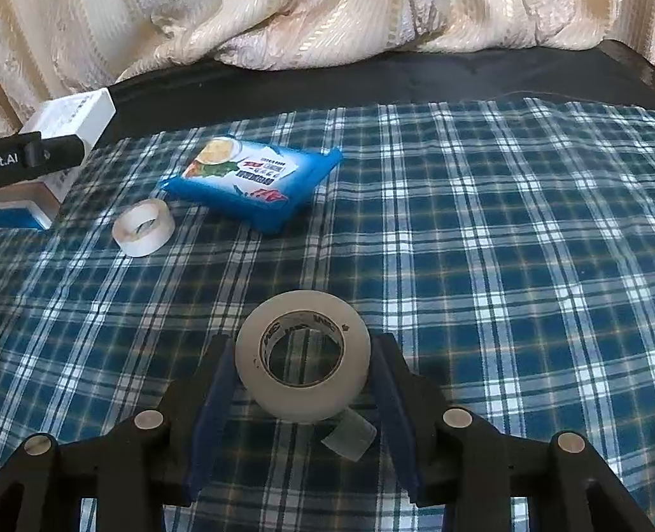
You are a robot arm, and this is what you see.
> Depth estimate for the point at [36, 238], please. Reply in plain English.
The depth is 23.9 centimetres.
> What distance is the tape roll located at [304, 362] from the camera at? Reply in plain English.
I'd say 15.0 centimetres.
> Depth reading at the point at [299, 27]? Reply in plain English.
I'd estimate 32.9 centimetres.
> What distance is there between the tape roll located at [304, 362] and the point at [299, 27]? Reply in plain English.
I get 32.3 centimetres.
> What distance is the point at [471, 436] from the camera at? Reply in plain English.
I'd estimate 7.2 centimetres.
